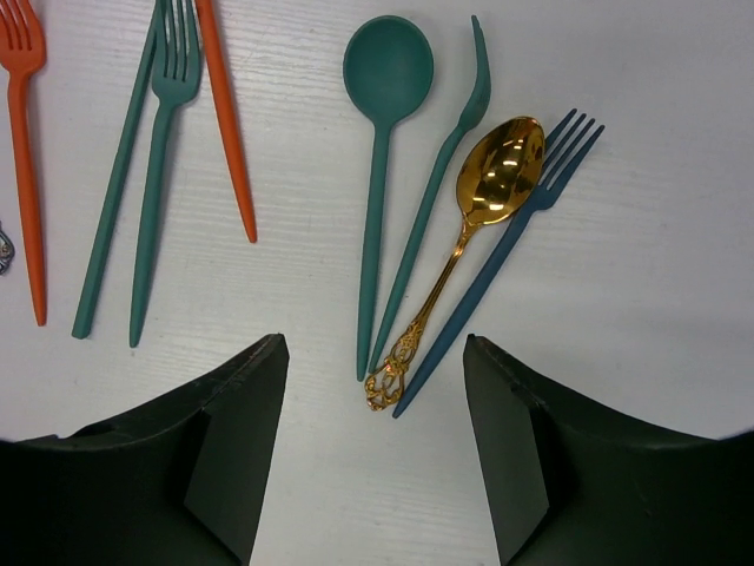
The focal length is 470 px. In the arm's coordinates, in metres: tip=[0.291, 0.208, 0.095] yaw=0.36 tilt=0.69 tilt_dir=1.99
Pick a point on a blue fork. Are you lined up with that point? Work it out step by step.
Blue fork: pixel (548, 191)
Spot straight below the gripper: (385, 291)
Gap right in the picture ≈ 0.079 m
Gap up in the picture ≈ 0.049 m
Picture right, in the arm's axes = (cos(yaw), sin(yaw)) = (cos(0.36), sin(0.36)) = (0.936, 0.352)
Picture up, in the arm's axes = (-sin(yaw), cos(yaw)) = (-0.352, 0.936)
Move = gap right × picture right + gap up × picture up = 0.079 × (0.936, 0.352) + 0.049 × (-0.352, 0.936) = (0.057, 0.074) m
New position = tip + move = (0.291, 0.208) + (0.057, 0.074) = (0.348, 0.282) m
Distance to move = √(0.057² + 0.074²) = 0.093 m
Lined up (within 0.02 m)? 0.093 ≥ 0.02, so no
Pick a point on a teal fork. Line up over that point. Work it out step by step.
Teal fork: pixel (177, 73)
Spot straight below the gripper: (385, 291)
Gap right in the picture ≈ -0.102 m
Gap up in the picture ≈ 0.110 m
Picture right, in the arm's axes = (cos(yaw), sin(yaw)) = (cos(0.36), sin(0.36)) = (0.936, 0.352)
Picture up, in the arm's axes = (-sin(yaw), cos(yaw)) = (-0.352, 0.936)
Move = gap right × picture right + gap up × picture up = -0.102 × (0.936, 0.352) + 0.110 × (-0.352, 0.936) = (-0.134, 0.067) m
New position = tip + move = (0.291, 0.208) + (-0.134, 0.067) = (0.157, 0.275) m
Distance to move = √((-0.134)² + 0.067²) = 0.150 m
Lined up already (within 0.02 m)? 0.150 ≥ 0.02, so no
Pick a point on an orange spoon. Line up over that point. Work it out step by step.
Orange spoon: pixel (207, 22)
Spot straight below the gripper: (385, 291)
Gap right in the picture ≈ -0.082 m
Gap up in the picture ≈ 0.130 m
Picture right, in the arm's axes = (cos(yaw), sin(yaw)) = (cos(0.36), sin(0.36)) = (0.936, 0.352)
Picture up, in the arm's axes = (-sin(yaw), cos(yaw)) = (-0.352, 0.936)
Move = gap right × picture right + gap up × picture up = -0.082 × (0.936, 0.352) + 0.130 × (-0.352, 0.936) = (-0.123, 0.093) m
New position = tip + move = (0.291, 0.208) + (-0.123, 0.093) = (0.168, 0.301) m
Distance to move = √((-0.123)² + 0.093²) = 0.154 m
Lined up already (within 0.02 m)? 0.154 ≥ 0.02, so no
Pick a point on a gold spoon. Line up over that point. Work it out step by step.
Gold spoon: pixel (498, 176)
Spot straight below the gripper: (385, 291)
Gap right in the picture ≈ 0.052 m
Gap up in the picture ≈ 0.056 m
Picture right, in the arm's axes = (cos(yaw), sin(yaw)) = (cos(0.36), sin(0.36)) = (0.936, 0.352)
Picture up, in the arm's axes = (-sin(yaw), cos(yaw)) = (-0.352, 0.936)
Move = gap right × picture right + gap up × picture up = 0.052 × (0.936, 0.352) + 0.056 × (-0.352, 0.936) = (0.029, 0.071) m
New position = tip + move = (0.291, 0.208) + (0.029, 0.071) = (0.320, 0.279) m
Distance to move = √(0.029² + 0.071²) = 0.077 m
Lined up already (within 0.02 m)? 0.077 ≥ 0.02, so no
